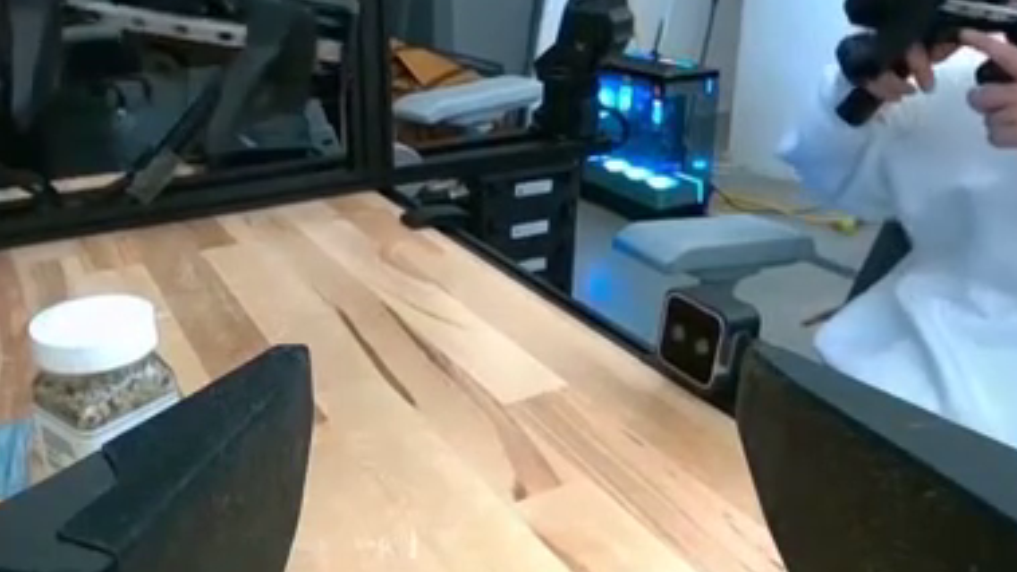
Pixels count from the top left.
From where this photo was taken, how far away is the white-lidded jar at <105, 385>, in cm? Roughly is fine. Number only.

32

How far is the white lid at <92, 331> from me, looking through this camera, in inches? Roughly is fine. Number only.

12

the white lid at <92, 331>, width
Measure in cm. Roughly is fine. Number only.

4

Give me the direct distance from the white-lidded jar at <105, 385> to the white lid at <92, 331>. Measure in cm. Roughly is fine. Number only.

2

